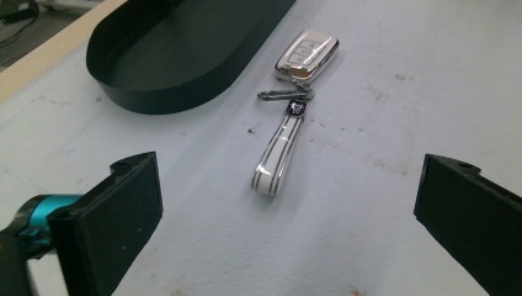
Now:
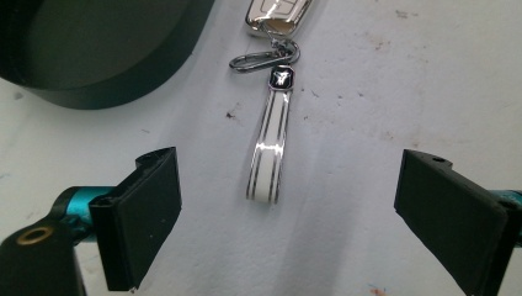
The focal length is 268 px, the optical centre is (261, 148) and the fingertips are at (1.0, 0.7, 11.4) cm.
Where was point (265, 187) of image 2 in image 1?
[267, 178]
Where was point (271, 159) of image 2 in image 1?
[276, 159]
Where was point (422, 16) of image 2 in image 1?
[417, 80]
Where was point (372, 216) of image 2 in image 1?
[359, 225]
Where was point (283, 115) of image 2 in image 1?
[292, 133]
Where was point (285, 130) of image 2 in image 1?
[291, 145]
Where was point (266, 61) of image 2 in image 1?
[286, 94]
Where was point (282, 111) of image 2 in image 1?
[292, 131]
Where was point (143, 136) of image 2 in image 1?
[180, 137]
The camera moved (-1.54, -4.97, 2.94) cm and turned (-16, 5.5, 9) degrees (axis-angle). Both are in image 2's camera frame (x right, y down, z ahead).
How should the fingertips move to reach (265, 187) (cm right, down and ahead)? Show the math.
Match in image 1: (267, 178)
Lens distortion: small
Without the rotation = (267, 178) rotated by (16, -5.5, -9) degrees = (240, 104)
Shift in y = 104 - 187 = -83 px
Pixels from centre = 104 - 148 = -44 px
Depth = (focal length * move down - pixels from centre * move ahead) / shift = (268 * (-4.97) - (-44) * 2.94) / (-83) = (-1331.96 - (-129.36)) / (-83) = -1202.6 / (-83) = 14.5 cm
Right of the camera = (x - centre x) * depth / focal length = (265 - 261) * 14.5 / 268 = 0.2 cm
Down from the camera = (y - centre y) * depth / focal length = (187 - 148) * 14.5 / 268 = 2.1 cm
Offset = (right, down, depth) - fingertips = (0.2, 2.1, 14.5) - (1.0, 0.7, 11.4) = (-0.8, 1.4, 3.1) cm
Between the fingers? no
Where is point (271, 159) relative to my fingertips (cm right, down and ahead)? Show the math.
Match in image 1: (276, 159)
Lens distortion: small
Without the rotation = (276, 159) rotated by (16, -5.5, -9) degrees = (246, 83)
Shift in y = 83 - 159 = -76 px
Pixels from centre = 83 - 148 = -65 px
Depth = (focal length * move down - pixels from centre * move ahead) / shift = (268 * (-4.97) - (-65) * 2.94) / (-76) = (-1331.96 - (-191.1)) / (-76) = -1140.86 / (-76) = 15.0 cm
Right of the camera = (x - centre x) * depth / focal length = (271 - 261) * 15.0 / 268 = 0.6 cm
Down from the camera = (y - centre y) * depth / focal length = (159 - 148) * 15.0 / 268 = 0.6 cm
Offset = (right, down, depth) - fingertips = (0.6, 0.6, 15.0) - (1.0, 0.7, 11.4) = (-0.4, -0.1, 3.6) cm
Between the fingers? no
